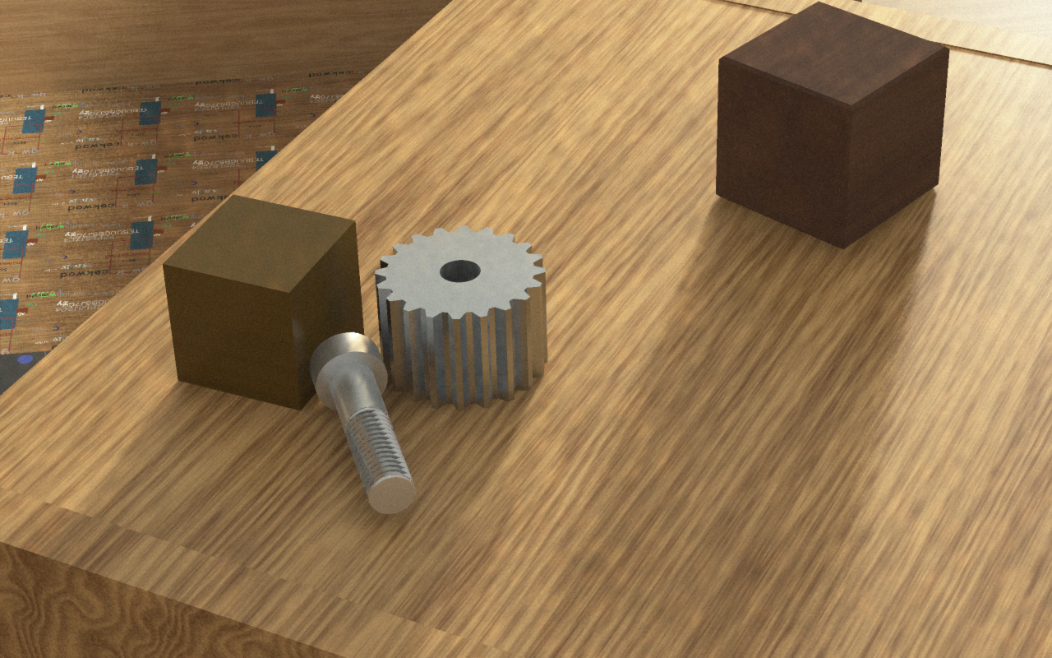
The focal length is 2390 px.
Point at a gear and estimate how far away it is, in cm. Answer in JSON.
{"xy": [462, 317], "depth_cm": 49.6}
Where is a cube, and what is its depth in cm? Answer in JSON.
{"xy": [261, 298], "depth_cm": 49.7}
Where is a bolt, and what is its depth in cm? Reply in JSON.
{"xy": [364, 416], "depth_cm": 48.7}
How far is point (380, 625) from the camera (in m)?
0.452
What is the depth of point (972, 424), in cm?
50.0
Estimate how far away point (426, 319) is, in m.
0.497
